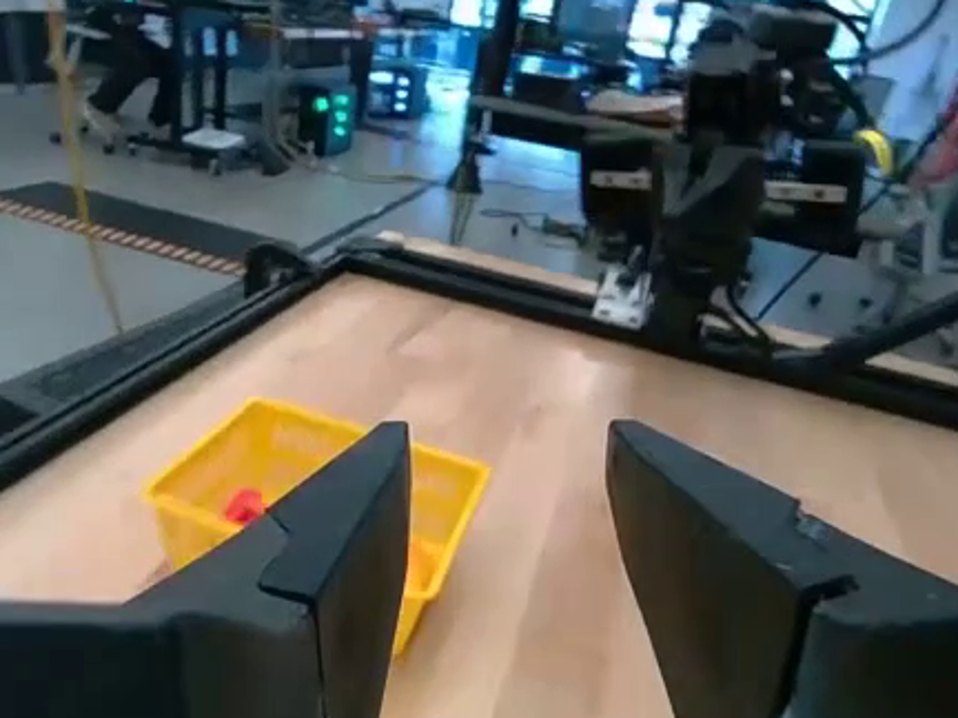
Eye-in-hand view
The yellow tray near (273, 444) is positioned to the gripper's left.
Along the gripper's pointing direction, the yellow tray near (273, 444) lies ahead of the fingertips by 0.29 m.
